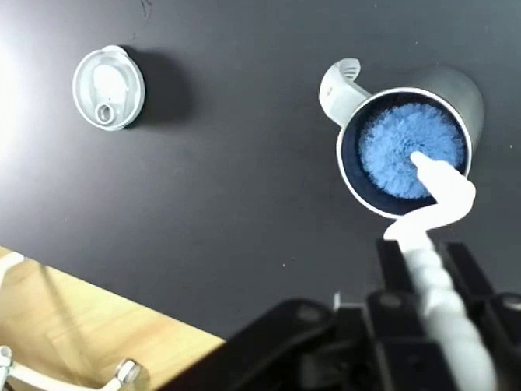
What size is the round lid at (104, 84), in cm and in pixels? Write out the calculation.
Physical span ≈ 9.0 cm
Opposite edges: (85, 56), (131, 121)
Span in pixels = √((131 - 85)² + (121 - 56)²) = 80 px
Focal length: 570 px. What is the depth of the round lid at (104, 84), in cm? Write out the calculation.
Depth = focal length · physical span / span in pixels = 570 · 9.0 / 80 = 64.1 cm
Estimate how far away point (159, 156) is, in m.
0.675
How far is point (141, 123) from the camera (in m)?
0.669
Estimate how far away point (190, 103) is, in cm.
64.5
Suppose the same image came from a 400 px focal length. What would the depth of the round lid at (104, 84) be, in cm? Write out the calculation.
Depth = focal length · physical span / span in pixels = 400 · 9.0 / 80 = 45.0 cm
